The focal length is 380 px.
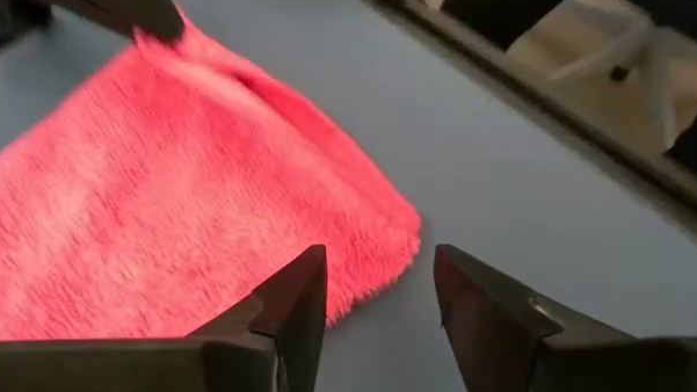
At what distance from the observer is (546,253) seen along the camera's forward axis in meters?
0.131

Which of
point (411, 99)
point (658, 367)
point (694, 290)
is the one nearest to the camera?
point (658, 367)

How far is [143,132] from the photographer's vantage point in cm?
17.6

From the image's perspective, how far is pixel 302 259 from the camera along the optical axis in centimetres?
9.5

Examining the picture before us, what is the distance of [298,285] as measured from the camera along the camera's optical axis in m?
0.078

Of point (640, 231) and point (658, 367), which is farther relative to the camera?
point (640, 231)

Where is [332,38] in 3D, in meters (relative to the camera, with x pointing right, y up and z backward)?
(-0.008, 0.077, -0.185)

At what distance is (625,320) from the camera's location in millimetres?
120

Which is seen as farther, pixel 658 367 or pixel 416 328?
pixel 416 328

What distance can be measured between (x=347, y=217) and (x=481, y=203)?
51 millimetres

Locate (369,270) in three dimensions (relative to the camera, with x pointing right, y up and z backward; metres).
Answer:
(0.008, -0.027, -0.137)

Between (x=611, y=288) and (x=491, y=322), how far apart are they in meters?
0.079

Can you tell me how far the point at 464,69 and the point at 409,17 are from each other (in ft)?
0.131

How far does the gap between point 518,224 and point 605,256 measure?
0.029 metres

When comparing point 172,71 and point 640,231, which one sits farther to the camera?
point 172,71

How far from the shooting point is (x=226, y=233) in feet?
0.506

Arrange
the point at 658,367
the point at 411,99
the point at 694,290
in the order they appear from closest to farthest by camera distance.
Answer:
1. the point at 658,367
2. the point at 694,290
3. the point at 411,99

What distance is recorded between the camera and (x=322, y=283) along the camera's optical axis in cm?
9.4

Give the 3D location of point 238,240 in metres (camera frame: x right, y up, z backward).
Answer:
(-0.045, -0.018, -0.152)

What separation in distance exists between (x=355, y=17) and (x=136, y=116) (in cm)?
11.8

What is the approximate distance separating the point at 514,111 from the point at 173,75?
0.157 metres

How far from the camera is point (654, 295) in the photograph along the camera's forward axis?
0.398 feet

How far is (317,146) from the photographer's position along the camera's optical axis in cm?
16.1
